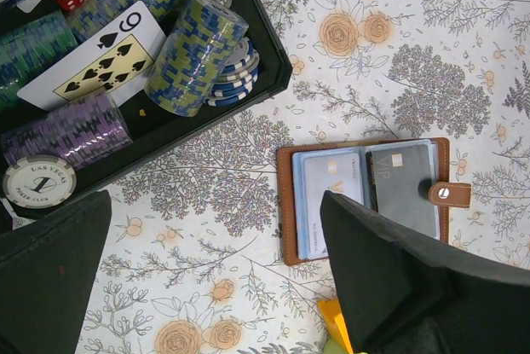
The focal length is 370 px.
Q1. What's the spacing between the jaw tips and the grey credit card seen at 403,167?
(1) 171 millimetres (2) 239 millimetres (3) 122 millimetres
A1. (2) 239 millimetres

